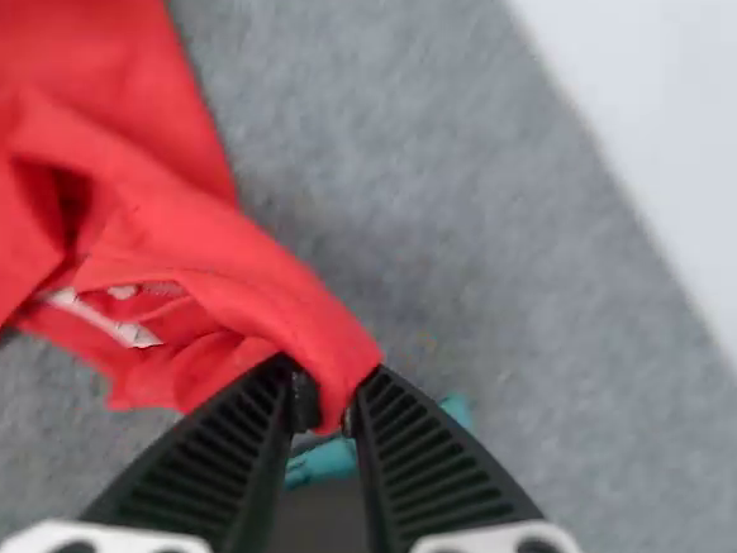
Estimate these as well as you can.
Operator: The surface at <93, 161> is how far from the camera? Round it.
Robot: Roughly 0.23 meters.
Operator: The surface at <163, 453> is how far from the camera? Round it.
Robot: Roughly 0.09 meters.
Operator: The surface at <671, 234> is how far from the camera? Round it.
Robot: Roughly 0.46 meters.
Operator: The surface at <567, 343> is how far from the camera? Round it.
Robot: Roughly 0.43 meters.
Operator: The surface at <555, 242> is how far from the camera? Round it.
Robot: Roughly 0.42 meters.
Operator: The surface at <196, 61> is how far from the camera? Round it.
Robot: Roughly 0.30 meters.
